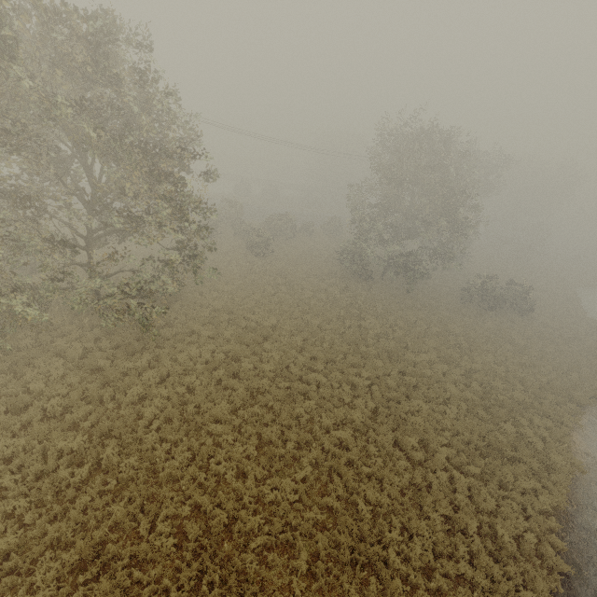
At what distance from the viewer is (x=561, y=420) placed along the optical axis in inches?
660

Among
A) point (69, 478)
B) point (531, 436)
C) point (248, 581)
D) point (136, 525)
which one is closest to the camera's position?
point (248, 581)

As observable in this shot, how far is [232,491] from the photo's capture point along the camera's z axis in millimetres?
10430

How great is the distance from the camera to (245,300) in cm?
2162

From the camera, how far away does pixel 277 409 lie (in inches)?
539

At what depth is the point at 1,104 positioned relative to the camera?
9062 mm

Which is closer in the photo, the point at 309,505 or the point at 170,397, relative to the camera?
the point at 309,505

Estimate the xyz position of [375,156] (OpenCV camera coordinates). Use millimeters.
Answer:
(6602, -12204, 25609)

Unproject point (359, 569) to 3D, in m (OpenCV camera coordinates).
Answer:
(1.86, 8.25, 9.09)

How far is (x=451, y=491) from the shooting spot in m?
12.1

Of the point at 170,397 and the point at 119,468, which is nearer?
the point at 119,468

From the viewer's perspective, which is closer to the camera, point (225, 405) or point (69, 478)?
point (69, 478)

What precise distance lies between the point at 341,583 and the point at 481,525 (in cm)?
600

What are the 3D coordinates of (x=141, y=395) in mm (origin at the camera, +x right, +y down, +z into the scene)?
(-6915, 4289, 13133)

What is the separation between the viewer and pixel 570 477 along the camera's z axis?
13344 millimetres

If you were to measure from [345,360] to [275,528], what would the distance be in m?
9.88

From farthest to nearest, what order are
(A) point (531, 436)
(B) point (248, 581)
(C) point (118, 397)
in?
(A) point (531, 436), (C) point (118, 397), (B) point (248, 581)

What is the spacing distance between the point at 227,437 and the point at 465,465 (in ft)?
34.2

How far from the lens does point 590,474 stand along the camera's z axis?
47.1 feet

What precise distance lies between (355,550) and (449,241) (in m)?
25.6

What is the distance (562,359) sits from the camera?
920 inches

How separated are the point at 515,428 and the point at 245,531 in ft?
46.5
